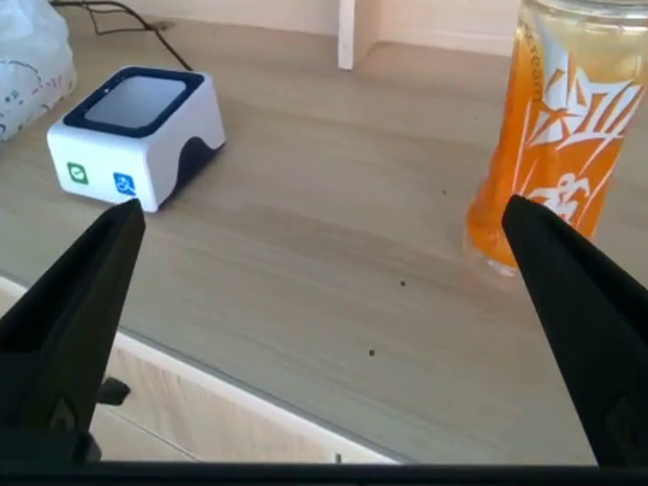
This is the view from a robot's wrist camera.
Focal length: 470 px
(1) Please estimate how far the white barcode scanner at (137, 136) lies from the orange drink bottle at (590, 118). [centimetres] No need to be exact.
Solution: 26 centimetres
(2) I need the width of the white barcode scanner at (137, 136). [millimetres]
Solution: 138 millimetres
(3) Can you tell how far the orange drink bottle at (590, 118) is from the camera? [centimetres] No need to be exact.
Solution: 20 centimetres
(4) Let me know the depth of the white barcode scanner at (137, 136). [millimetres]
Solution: 316 millimetres
